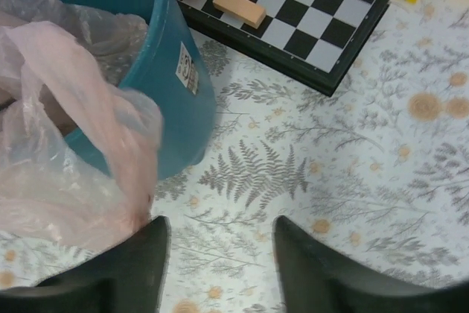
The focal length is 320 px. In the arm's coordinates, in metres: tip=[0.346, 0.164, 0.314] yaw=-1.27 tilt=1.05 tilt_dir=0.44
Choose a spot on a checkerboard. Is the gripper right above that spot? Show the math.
Checkerboard: at (308, 39)
Going straight down, the gripper lands at: (275, 230)
Gap right in the picture: about 0.056 m
Gap up in the picture: about 0.256 m
Picture right, in the arm's axes = (cos(yaw), sin(yaw)) = (cos(-1.27), sin(-1.27)) = (0.296, -0.955)
Picture up, in the arm's axes = (-sin(yaw), cos(yaw)) = (0.955, 0.296)
Move = gap right * picture right + gap up * picture up = 0.056 * (0.296, -0.955) + 0.256 * (0.955, 0.296) = (0.261, 0.022) m
Goal = tip + move = (0.346, 0.164) + (0.261, 0.022) = (0.607, 0.186) m
Length of the move = sqrt(0.261^2 + 0.022^2) = 0.262 m
Lined up (within 0.02 m)? 0.262 >= 0.02, so no
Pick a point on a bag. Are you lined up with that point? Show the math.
Bag: at (5, 171)
Going straight down, the gripper lands at: (275, 230)
Gap right in the picture: about -0.100 m
Gap up in the picture: about 0.024 m
Picture right, in the arm's axes = (cos(yaw), sin(yaw)) = (cos(-1.27), sin(-1.27)) = (0.296, -0.955)
Picture up, in the arm's axes = (-sin(yaw), cos(yaw)) = (0.955, 0.296)
Move = gap right * picture right + gap up * picture up = -0.100 * (0.296, -0.955) + 0.024 * (0.955, 0.296) = (-0.007, 0.103) m
Goal = tip + move = (0.346, 0.164) + (-0.007, 0.103) = (0.339, 0.267) m
Length of the move = sqrt((-0.007)^2 + 0.103^2) = 0.103 m
Lined up (within 0.02 m)? 0.103 >= 0.02, so no
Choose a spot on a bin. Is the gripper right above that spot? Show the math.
Bin: at (185, 102)
Going straight down, the gripper lands at: (275, 230)
Gap right in the picture: about -0.070 m
Gap up in the picture: about 0.123 m
Picture right, in the arm's axes = (cos(yaw), sin(yaw)) = (cos(-1.27), sin(-1.27)) = (0.296, -0.955)
Picture up, in the arm's axes = (-sin(yaw), cos(yaw)) = (0.955, 0.296)
Move = gap right * picture right + gap up * picture up = -0.070 * (0.296, -0.955) + 0.123 * (0.955, 0.296) = (0.097, 0.103) m
Goal = tip + move = (0.346, 0.164) + (0.097, 0.103) = (0.443, 0.267) m
Length of the move = sqrt(0.097^2 + 0.103^2) = 0.141 m
Lined up (within 0.02 m)? 0.141 >= 0.02, so no
